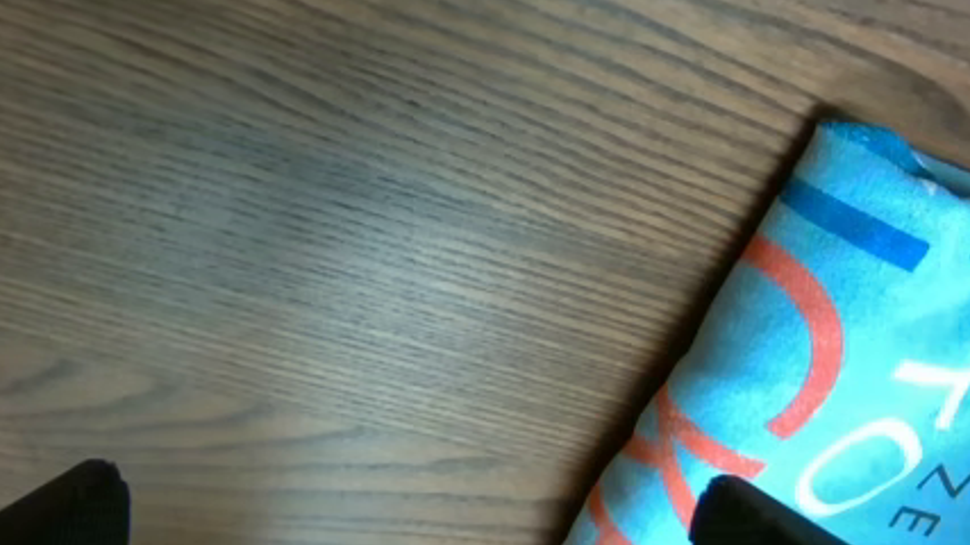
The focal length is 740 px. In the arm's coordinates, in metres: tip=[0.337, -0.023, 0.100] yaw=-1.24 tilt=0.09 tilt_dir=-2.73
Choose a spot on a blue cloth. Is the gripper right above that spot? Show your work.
Blue cloth: pixel (905, 380)
Going straight down, the gripper lands at: (409, 154)
Error right in the image ≈ 0.127 m
Error up in the image ≈ -0.049 m
Image right, in the arm's axes = (cos(yaw), sin(yaw)) = (cos(-1.24), sin(-1.24)) = (0.325, -0.946)
Image up, in the arm's axes = (-sin(yaw), cos(yaw)) = (0.946, 0.325)
Move = error right × image right + error up × image up = 0.127 × (0.325, -0.946) + (-0.049) × (0.946, 0.325) = (-0.005, -0.136) m
Goal = tip + move = (0.337, -0.023) + (-0.005, -0.136) = (0.332, -0.159) m
Length of the move = √((-0.005)² + (-0.136)²) = 0.136 m
Lined up (within 0.02 m)? 0.136 ≥ 0.02, so no
